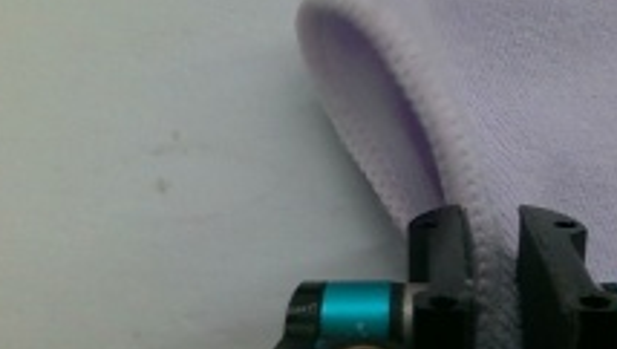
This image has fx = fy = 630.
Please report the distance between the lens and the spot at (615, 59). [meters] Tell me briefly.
From the viewpoint of this photo, the spot at (615, 59) is 0.136 meters away.
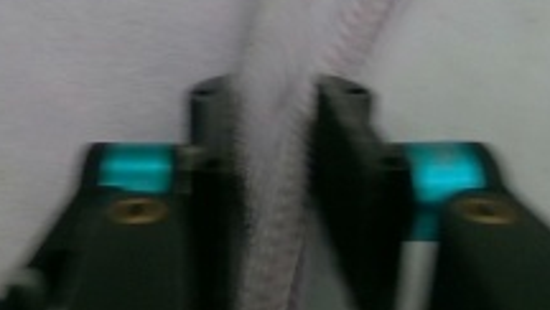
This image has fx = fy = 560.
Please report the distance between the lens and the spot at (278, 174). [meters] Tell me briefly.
From the viewpoint of this photo, the spot at (278, 174) is 0.092 meters away.
